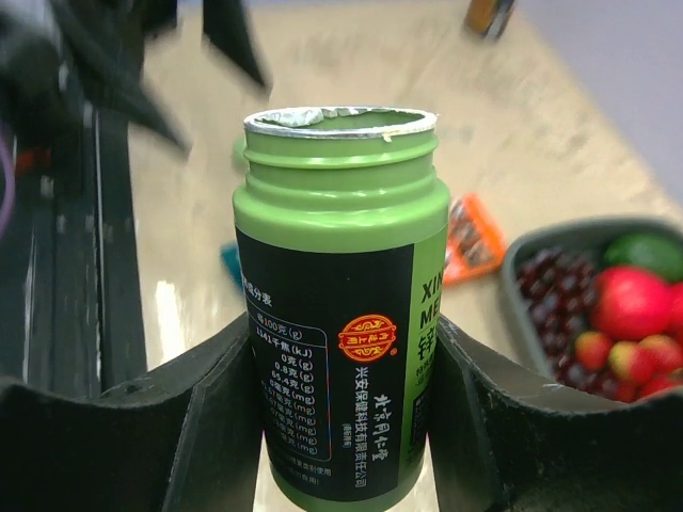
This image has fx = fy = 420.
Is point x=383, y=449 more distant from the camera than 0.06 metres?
Yes.
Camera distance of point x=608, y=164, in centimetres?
60.8 centimetres.
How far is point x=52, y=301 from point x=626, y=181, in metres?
0.735 metres.
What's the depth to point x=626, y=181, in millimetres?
594 millimetres.
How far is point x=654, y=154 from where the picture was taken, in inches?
23.7 inches.
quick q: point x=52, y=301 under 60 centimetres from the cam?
Yes.
